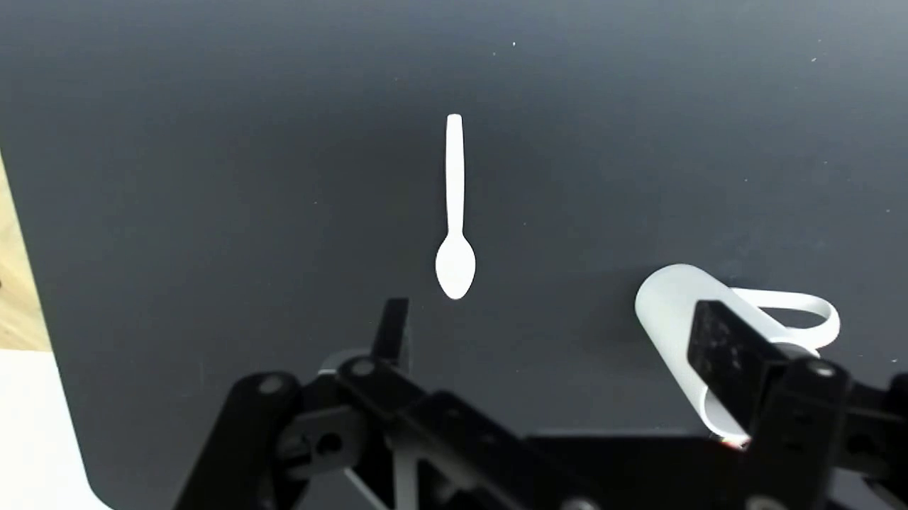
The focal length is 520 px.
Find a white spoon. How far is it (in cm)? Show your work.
Pixel: (454, 206)
Opposite edges: (455, 114), (455, 299)
Apparent span = 299 - 114 = 185 px
Physical span ~ 15.3 cm
Depth = focal length * physical span / apparent span = 520 * 15.3 / 185 = 43.0 cm
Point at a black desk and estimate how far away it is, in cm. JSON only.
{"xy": [213, 213], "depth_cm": 39.6}
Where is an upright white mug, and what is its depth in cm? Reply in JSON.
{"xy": [670, 321], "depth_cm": 38.7}
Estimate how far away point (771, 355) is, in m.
0.127
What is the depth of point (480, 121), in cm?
38.3
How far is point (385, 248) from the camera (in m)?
0.419
